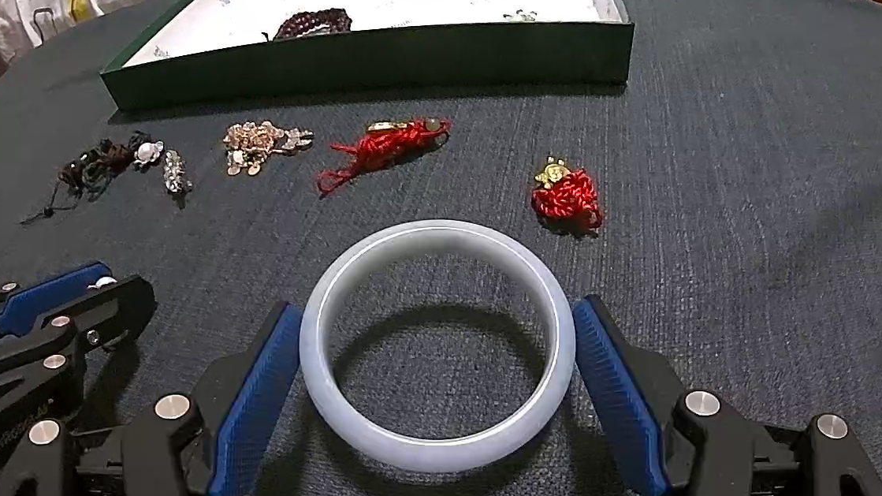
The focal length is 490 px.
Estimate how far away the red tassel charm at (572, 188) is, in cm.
16.9
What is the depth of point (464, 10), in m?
0.310
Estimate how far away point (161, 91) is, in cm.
26.2
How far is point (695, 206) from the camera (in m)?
0.168
